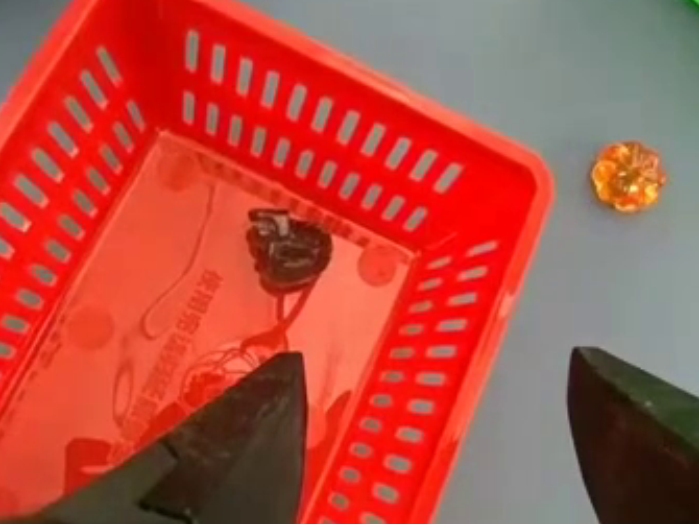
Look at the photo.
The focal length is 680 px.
Operator: If a line-scan sensor read this frame column by column starting from the right edge, which would it capture first, the orange pumpkin or the dark trinket?
A. the orange pumpkin
B. the dark trinket
Robot: A
Operator: Is pulling the dark trinket to the right in the photo a way to move it away from the orange pumpkin?
A. no
B. yes
Robot: A
